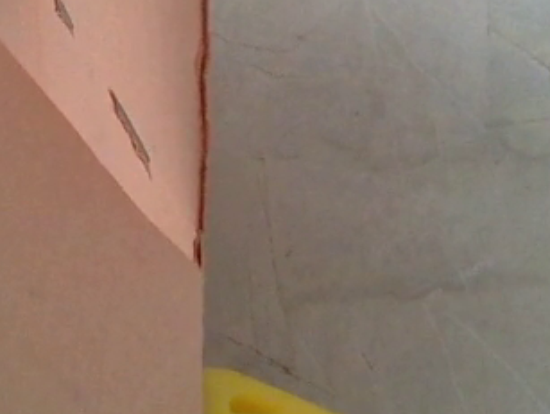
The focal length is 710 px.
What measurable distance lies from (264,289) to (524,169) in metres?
0.07

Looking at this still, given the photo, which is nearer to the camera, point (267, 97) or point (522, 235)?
point (522, 235)

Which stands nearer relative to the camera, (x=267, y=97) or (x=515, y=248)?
(x=515, y=248)

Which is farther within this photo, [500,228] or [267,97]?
[267,97]

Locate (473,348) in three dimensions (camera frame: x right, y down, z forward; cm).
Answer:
(4.6, 3.3, 17.5)

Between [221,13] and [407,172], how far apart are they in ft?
0.24

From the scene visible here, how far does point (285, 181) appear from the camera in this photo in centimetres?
19.6

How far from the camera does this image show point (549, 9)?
6.44 inches

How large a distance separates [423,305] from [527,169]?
4.1 centimetres

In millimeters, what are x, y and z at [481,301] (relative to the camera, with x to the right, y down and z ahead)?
(47, 22, 174)

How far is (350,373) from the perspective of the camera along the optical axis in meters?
0.19

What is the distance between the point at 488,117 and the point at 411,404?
7.2cm

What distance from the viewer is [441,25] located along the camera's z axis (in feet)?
0.57

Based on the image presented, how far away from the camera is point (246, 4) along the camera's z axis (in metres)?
0.20

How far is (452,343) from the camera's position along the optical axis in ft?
0.58

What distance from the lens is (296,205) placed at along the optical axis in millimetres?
195

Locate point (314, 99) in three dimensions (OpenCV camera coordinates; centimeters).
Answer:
(1.0, -2.9, 19.1)

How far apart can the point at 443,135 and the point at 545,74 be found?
26 mm

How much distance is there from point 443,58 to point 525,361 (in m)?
0.07

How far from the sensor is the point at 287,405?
0.08 metres

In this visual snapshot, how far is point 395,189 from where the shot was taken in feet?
0.60
